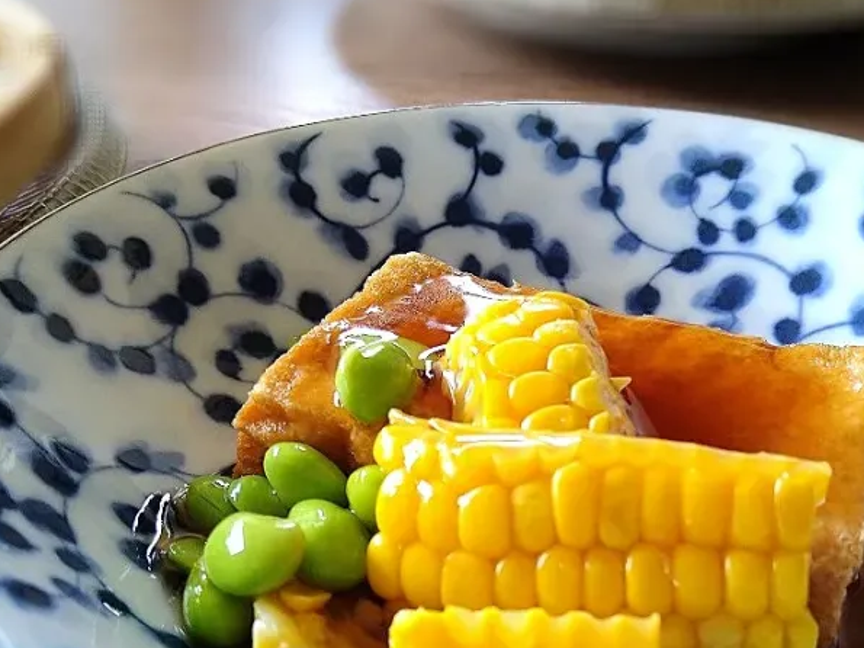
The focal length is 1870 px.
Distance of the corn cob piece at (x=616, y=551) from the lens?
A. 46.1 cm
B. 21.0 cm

B

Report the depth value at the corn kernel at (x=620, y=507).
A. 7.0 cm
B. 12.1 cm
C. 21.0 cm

C

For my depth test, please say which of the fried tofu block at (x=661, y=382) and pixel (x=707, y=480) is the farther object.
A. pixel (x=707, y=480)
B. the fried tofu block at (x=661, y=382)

B

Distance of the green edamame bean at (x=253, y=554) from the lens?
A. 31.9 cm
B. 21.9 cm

B

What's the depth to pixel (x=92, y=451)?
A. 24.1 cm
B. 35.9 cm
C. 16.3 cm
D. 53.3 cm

A

